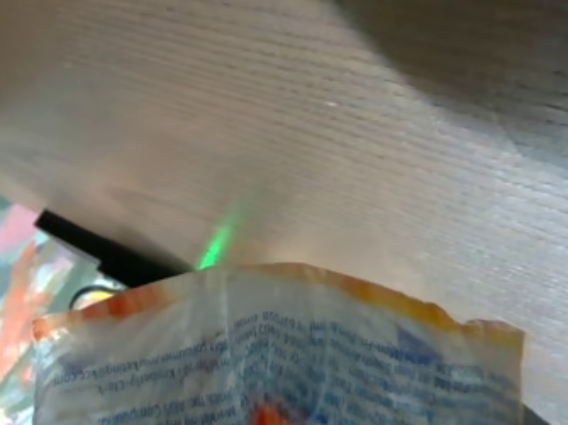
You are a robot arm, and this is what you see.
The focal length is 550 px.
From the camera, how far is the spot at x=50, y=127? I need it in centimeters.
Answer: 25.4 cm.
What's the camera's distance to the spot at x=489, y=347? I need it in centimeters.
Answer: 6.8 cm.
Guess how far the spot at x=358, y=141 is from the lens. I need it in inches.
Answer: 4.9 in.
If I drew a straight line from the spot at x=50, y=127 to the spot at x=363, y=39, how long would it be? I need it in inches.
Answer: 7.9 in.
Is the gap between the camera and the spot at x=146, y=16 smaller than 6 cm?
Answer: No.
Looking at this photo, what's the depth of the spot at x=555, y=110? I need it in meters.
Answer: 0.087 m.
